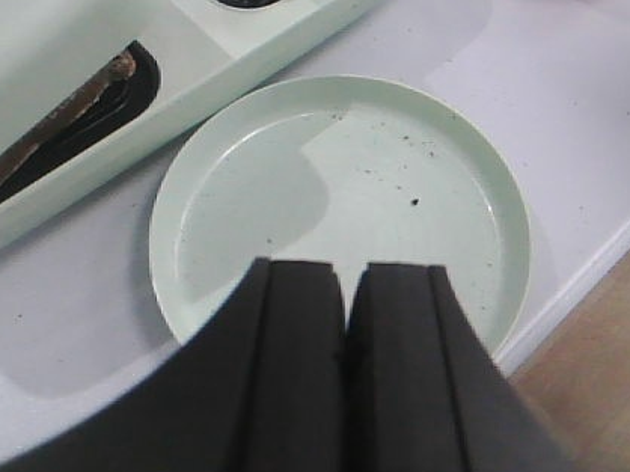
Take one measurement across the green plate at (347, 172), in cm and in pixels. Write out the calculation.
Physical size ≈ 18.2 cm
Edges: (156, 205), (527, 219)
Size in pixels = √((527 - 156)² + (219 - 205)²) = 371 px
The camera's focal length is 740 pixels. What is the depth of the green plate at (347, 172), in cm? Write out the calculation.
Depth = focal length · physical size / size in pixels = 740 · 18.2 / 371 = 36.3 cm
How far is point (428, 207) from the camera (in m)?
0.384
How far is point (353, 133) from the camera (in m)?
0.407
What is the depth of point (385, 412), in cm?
7.9
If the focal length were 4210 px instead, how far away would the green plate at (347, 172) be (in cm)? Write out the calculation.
Depth = focal length · physical size / size in pixels = 4210 · 18.2 / 371 = 206.5 cm
